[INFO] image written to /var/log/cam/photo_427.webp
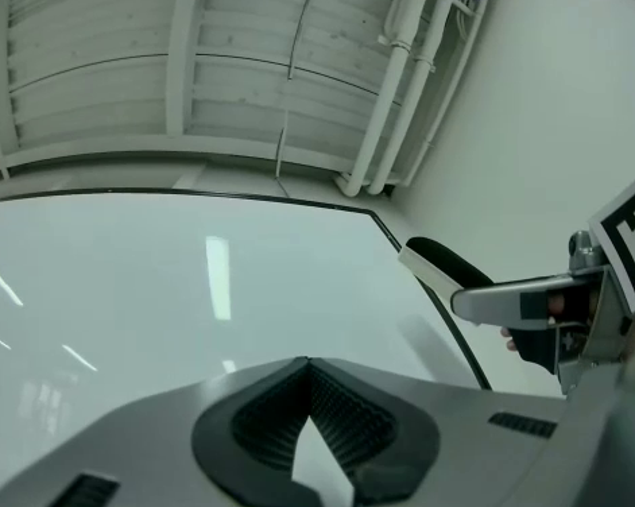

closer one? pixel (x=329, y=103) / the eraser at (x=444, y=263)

The eraser at (x=444, y=263)

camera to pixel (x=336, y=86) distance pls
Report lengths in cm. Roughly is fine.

121 cm

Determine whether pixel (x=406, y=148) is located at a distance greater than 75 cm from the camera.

Yes

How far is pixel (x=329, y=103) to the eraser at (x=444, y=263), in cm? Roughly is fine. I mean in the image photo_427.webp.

154 cm

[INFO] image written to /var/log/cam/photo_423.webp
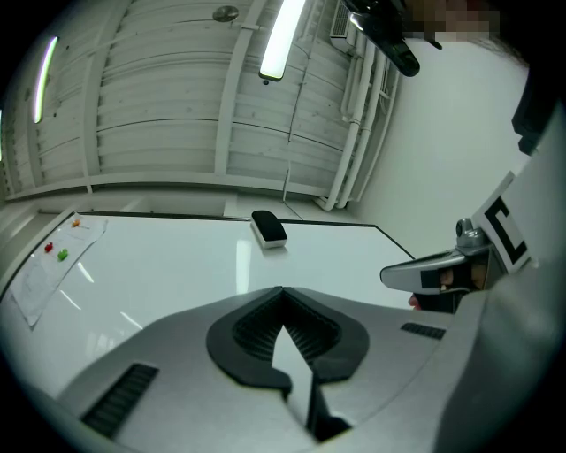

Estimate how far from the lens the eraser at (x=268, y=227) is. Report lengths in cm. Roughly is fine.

27 cm

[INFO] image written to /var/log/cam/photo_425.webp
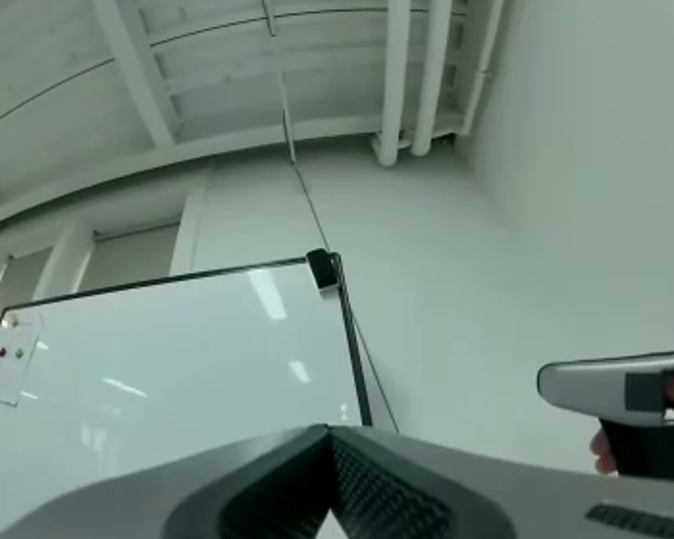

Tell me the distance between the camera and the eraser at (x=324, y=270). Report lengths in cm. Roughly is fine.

70 cm

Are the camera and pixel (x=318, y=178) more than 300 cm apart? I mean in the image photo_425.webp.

No

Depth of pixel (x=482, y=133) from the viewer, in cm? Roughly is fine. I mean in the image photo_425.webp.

137 cm

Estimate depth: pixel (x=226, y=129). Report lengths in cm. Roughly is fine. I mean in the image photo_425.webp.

158 cm

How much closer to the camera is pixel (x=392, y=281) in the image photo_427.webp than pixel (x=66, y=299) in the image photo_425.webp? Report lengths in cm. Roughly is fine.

39 cm

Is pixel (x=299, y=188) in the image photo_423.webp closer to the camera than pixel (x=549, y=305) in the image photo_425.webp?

No

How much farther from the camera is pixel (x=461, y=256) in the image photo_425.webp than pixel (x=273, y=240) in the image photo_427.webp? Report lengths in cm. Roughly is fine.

88 cm

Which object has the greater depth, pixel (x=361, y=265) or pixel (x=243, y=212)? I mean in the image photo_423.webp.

Pixel (x=243, y=212)

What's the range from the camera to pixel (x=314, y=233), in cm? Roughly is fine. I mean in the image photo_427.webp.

35 cm

